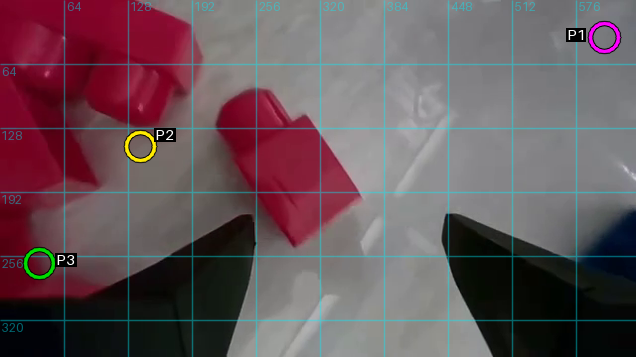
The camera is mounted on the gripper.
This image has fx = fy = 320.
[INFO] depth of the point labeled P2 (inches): 5.3
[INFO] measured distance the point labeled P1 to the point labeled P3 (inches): 12.8
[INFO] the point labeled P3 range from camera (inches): 4.7
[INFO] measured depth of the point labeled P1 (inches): 8.1
